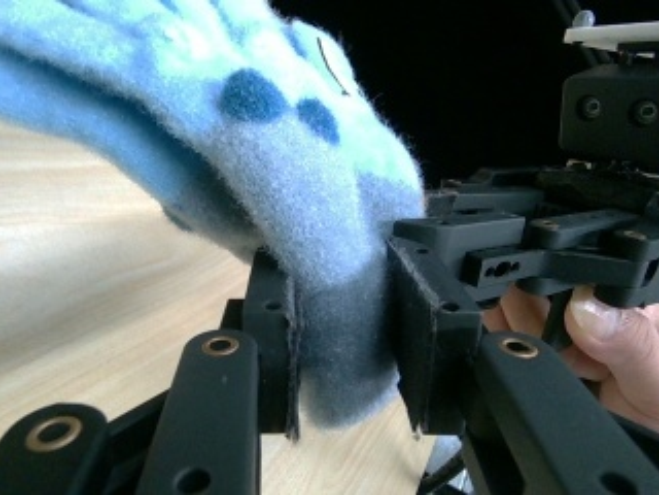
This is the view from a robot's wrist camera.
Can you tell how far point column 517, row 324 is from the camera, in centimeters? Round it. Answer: 18 centimeters
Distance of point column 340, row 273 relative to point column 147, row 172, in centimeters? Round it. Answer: 5 centimeters
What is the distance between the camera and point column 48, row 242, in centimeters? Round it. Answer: 19 centimeters
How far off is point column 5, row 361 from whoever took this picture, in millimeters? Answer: 159 millimeters
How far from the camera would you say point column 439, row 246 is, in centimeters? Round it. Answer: 12 centimeters
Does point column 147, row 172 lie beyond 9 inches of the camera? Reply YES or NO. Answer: NO
